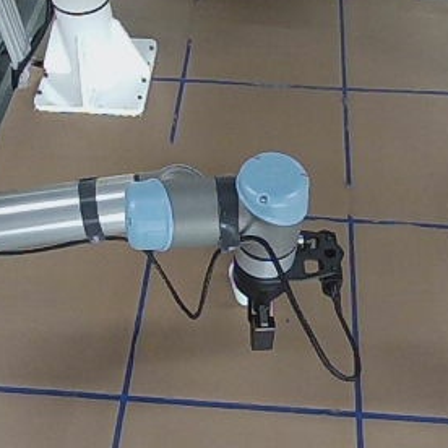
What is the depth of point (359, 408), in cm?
101.4
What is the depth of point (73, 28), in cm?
130.7
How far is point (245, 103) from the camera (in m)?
1.44
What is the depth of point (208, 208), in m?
0.62
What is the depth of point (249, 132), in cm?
138.1
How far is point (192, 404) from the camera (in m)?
1.02
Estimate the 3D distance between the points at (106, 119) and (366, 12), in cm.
77.9
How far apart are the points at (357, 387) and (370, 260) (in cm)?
26.6
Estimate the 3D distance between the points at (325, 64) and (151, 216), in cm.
105.2
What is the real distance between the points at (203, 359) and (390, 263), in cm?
41.3
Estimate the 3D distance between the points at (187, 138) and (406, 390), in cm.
71.7
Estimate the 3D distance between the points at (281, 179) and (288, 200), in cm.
2.6
